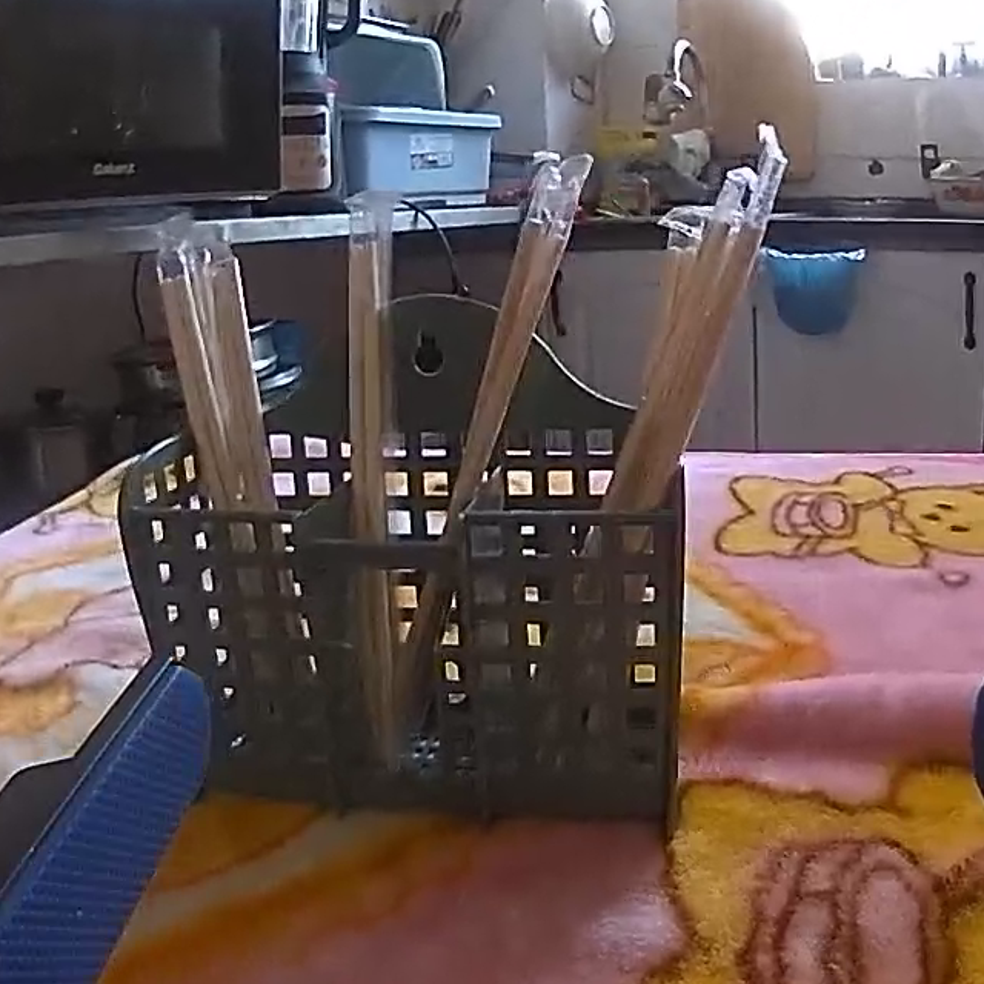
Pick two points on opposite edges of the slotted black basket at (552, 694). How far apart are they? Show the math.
Physical size ≈ 17.5 cm
Edges: (389, 807), (416, 297)
Apparent size = sqrt((416 - 389)^2 + (807 - 297)^2) = 511 px
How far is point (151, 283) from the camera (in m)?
1.40
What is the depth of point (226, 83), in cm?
95.3
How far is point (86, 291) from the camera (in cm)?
128.8
